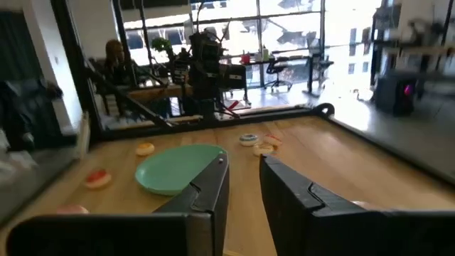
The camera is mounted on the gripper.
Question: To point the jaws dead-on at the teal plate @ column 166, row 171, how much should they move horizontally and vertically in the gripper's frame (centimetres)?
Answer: left by 13.9 centimeters and down by 20.8 centimeters

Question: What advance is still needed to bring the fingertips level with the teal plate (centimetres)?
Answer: approx. 33.9 centimeters

